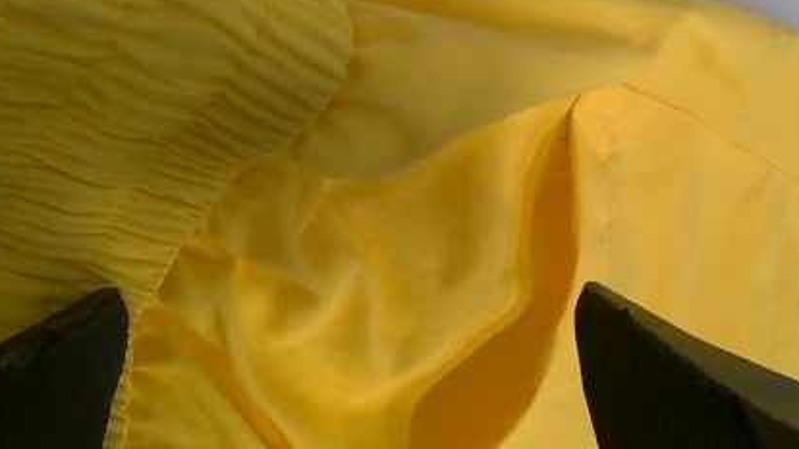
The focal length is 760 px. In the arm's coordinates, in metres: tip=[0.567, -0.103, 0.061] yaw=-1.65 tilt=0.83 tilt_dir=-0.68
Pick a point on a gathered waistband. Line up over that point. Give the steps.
Gathered waistband: pixel (118, 108)
Going straight down, the gripper lands at: (269, 254)
Error right in the image ≈ -0.040 m
Error up in the image ≈ 0.039 m
Image right, in the arm's axes = (cos(yaw), sin(yaw)) = (cos(-1.65), sin(-1.65)) = (-0.079, -0.997)
Image up, in the arm's axes = (-sin(yaw), cos(yaw)) = (0.997, -0.079)
Move = error right * image right + error up * image up = -0.040 * (-0.079, -0.997) + 0.039 * (0.997, -0.079) = (0.042, 0.037) m
New position = tip + move = (0.567, -0.103) + (0.042, 0.037) = (0.609, -0.066) m
Distance to move = sqrt(0.042^2 + 0.037^2) = 0.056 m
Lined up to begin with (within 0.02 m)? 0.056 >= 0.02, so no
